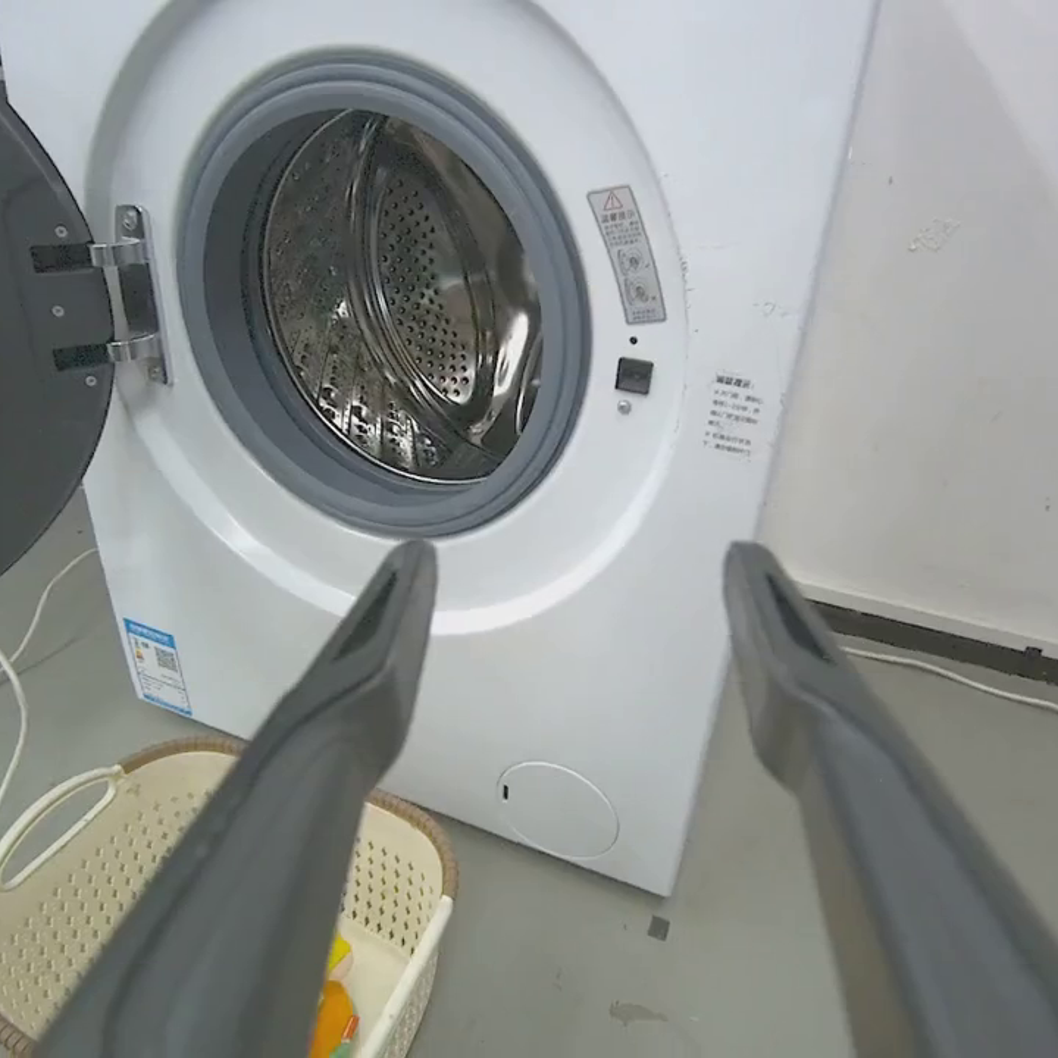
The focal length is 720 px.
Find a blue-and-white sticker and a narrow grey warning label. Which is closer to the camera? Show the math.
Blue-and-white sticker: at (157, 663), depth: about 74.9 cm
Narrow grey warning label: at (629, 253), depth: about 43.4 cm
Comparison: 43.4 < 74.9
Answer: narrow grey warning label
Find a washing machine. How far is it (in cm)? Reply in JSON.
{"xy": [654, 116], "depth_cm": 38.3}
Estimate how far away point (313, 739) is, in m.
0.076
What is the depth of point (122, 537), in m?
0.684
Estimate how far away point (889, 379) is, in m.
0.896
